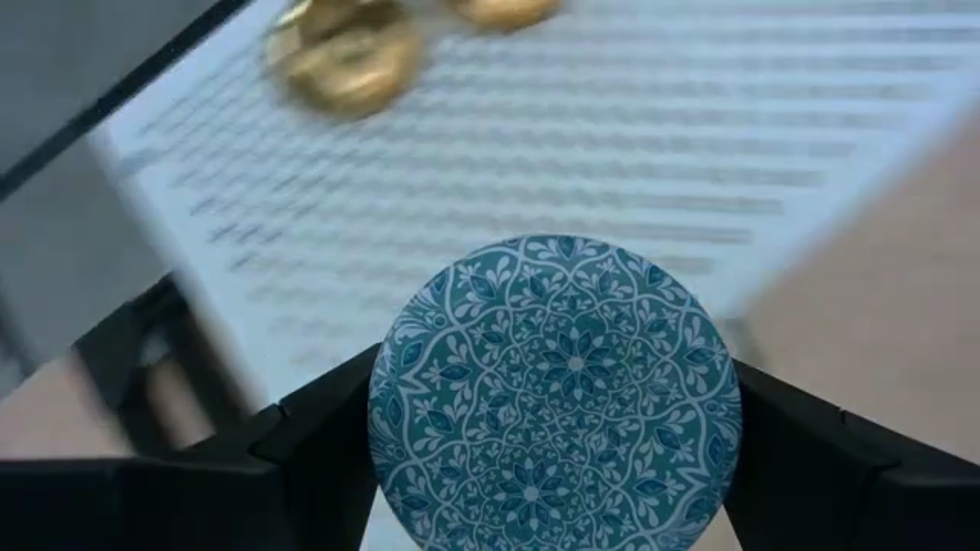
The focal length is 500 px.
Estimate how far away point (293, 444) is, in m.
0.062
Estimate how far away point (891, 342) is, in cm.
30.4
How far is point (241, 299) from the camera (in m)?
0.201
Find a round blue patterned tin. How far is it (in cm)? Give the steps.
Location: (555, 389)
Edge pixels: (369, 393), (738, 393)
Size in the image = 738 - 369 = 369 px
Physical size ≈ 6.2 cm
Distance = focal length × physical size / size in the image = 500 × 6.2 / 369 = 8.4 cm
